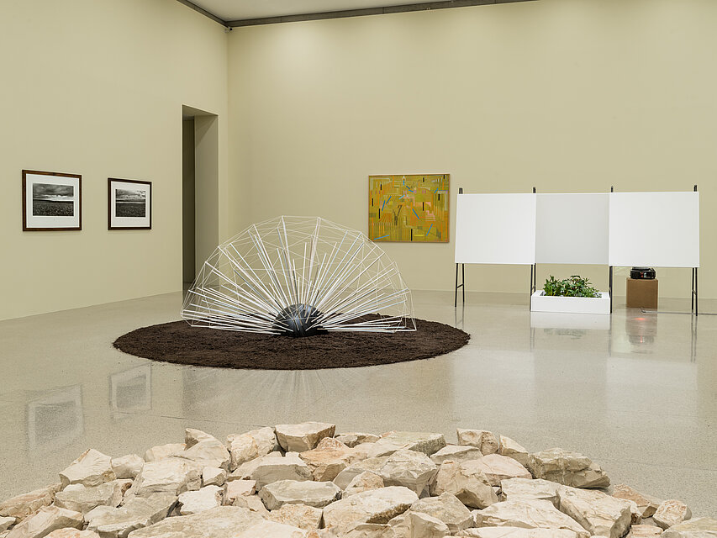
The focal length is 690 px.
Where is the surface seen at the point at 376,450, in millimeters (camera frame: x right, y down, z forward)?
(67, 656, 2504)

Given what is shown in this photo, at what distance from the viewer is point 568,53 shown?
9.17 metres

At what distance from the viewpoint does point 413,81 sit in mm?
9758

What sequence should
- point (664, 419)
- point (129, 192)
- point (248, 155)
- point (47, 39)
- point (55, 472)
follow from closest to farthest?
1. point (55, 472)
2. point (664, 419)
3. point (47, 39)
4. point (129, 192)
5. point (248, 155)

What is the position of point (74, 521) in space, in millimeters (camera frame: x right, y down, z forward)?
(-793, 705, 1931)

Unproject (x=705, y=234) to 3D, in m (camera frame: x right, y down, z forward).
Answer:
(4.38, -0.43, 8.73)

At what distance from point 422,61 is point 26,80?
518 cm

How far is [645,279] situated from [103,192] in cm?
632

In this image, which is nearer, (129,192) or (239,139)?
(129,192)

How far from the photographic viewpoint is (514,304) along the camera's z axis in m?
7.99

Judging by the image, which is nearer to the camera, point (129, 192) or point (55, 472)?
point (55, 472)

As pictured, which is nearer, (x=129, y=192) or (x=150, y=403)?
(x=150, y=403)

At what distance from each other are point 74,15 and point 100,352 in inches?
174

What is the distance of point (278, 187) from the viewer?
34.3 feet

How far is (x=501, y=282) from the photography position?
31.2 feet

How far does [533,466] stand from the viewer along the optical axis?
242cm

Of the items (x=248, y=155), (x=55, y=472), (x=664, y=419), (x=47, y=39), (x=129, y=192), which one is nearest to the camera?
(x=55, y=472)

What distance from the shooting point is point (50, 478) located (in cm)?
241

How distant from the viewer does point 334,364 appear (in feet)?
14.3

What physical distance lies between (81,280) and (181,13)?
406 centimetres

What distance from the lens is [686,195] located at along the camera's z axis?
23.6 feet

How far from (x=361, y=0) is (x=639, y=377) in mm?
7212

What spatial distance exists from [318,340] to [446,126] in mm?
5411
